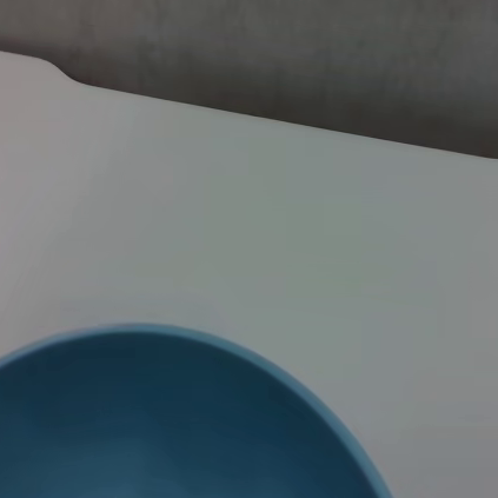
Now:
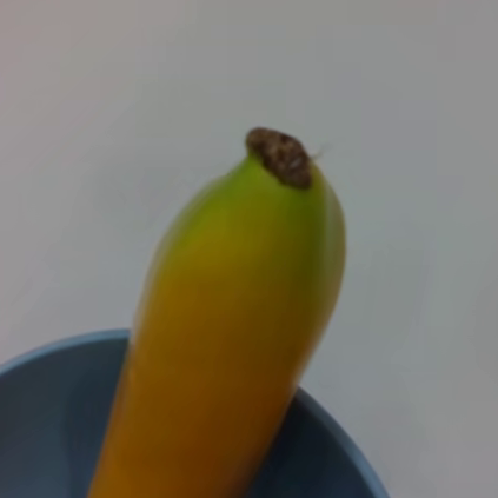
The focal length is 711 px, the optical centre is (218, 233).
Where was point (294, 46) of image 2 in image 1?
[213, 177]
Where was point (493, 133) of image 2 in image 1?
[366, 270]
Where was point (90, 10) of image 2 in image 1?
[40, 120]
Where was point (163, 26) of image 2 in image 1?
[102, 143]
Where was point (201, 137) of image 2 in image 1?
[119, 239]
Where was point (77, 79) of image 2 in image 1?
[16, 175]
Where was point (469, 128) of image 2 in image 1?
[346, 264]
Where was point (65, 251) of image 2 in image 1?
out of view
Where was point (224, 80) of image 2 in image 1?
[148, 195]
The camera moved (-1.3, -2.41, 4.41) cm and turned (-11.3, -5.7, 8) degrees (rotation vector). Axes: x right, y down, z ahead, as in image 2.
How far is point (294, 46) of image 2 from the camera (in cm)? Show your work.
In image 1: (213, 177)
Lens distortion: small
With the camera's turn undone = (213, 177) rotated by (11.3, 5.7, -8) degrees = (267, 28)
Parallax in x = 267 - 294 = -27 px
Pixels from centre = 267 - 218 = 49 px
Depth = (focal length * move right - pixels from centre * move ahead) / parallax = (711 * (-1.3) - 49 * 4.41) / (-27) = (-924.3 - 216.09) / (-27) = -1140.39 / (-27) = 42.2 cm
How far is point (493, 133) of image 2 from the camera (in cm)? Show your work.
In image 1: (366, 270)
Lens distortion: small
With the camera's turn undone = (366, 270) rotated by (11.3, 5.7, -8) degrees = (438, 101)
Parallax in x = 438 - 493 = -55 px
Pixels from centre = 438 - 218 = 220 px
Depth = (focal length * move right - pixels from centre * move ahead) / parallax = (711 * (-1.3) - 220 * 4.41) / (-55) = (-924.3 - 970.2) / (-55) = -1894.5 / (-55) = 34.4 cm
